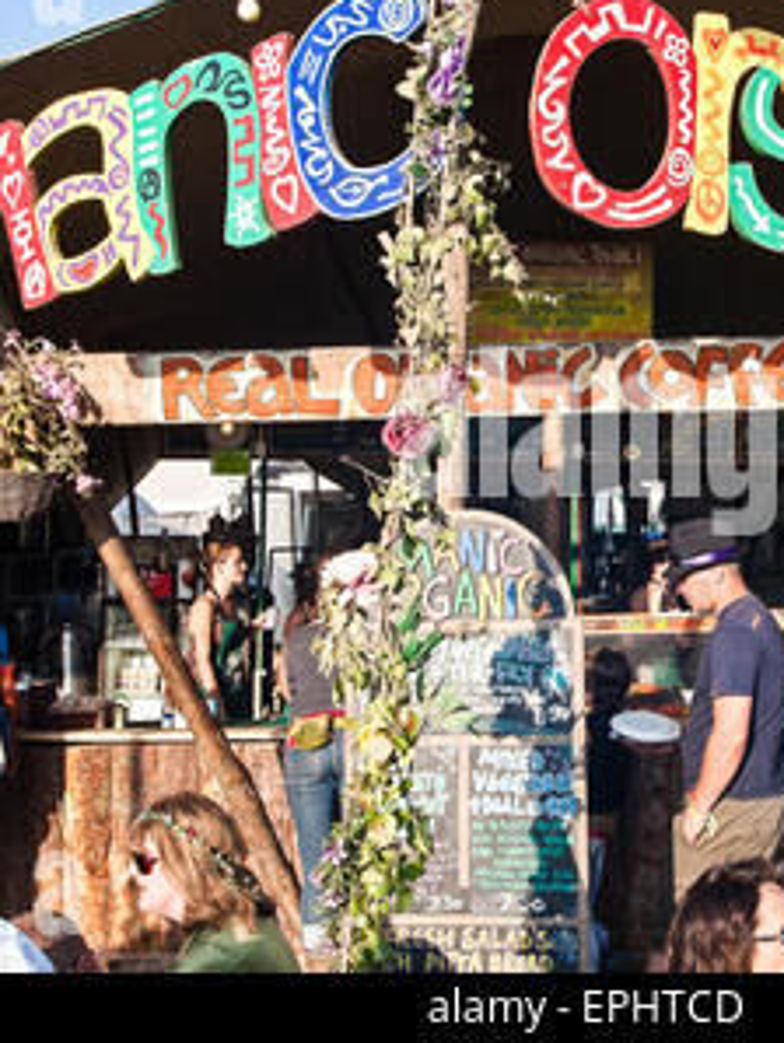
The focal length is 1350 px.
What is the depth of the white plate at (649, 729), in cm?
529.3
